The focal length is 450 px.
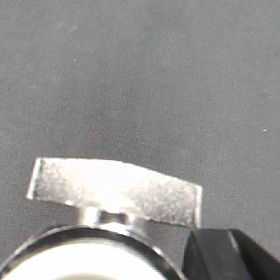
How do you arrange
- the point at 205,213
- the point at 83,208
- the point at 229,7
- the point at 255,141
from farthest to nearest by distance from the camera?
the point at 229,7, the point at 255,141, the point at 205,213, the point at 83,208

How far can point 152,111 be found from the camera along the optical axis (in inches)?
20.56

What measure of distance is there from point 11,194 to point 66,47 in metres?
0.19

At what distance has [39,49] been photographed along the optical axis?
1.730 feet

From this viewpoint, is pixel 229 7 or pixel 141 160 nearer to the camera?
pixel 141 160

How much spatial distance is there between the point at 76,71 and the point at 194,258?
439 millimetres

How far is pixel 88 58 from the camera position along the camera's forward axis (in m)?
0.54

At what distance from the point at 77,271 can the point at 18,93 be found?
0.43 m

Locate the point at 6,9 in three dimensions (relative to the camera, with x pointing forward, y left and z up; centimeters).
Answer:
(54.0, 16.3, 16.0)

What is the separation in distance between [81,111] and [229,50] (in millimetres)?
208

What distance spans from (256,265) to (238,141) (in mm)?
439

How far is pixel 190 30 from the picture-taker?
1.913ft

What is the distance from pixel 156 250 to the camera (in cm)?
9.9

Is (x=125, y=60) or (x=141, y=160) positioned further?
(x=125, y=60)

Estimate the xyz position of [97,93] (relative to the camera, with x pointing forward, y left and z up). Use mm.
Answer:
(518, 49, 53)

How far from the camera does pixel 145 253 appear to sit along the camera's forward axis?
9.7 cm

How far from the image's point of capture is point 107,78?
1.736 feet

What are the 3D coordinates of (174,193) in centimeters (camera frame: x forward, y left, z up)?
(12.8, -0.9, -1.5)

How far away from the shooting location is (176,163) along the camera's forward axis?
19.73 inches

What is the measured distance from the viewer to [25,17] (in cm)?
54.2

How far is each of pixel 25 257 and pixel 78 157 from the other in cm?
38.9

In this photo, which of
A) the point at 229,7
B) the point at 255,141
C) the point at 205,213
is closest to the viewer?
the point at 205,213

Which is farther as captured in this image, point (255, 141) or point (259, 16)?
point (259, 16)
